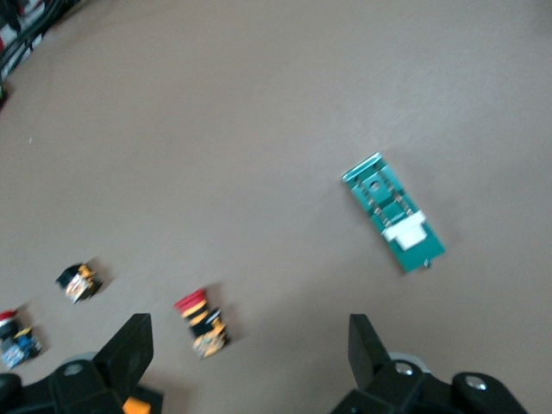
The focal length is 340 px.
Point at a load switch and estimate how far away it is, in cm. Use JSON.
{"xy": [394, 212], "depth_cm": 32.8}
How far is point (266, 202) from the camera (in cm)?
39.8
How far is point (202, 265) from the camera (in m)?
0.42
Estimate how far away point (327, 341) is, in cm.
38.4
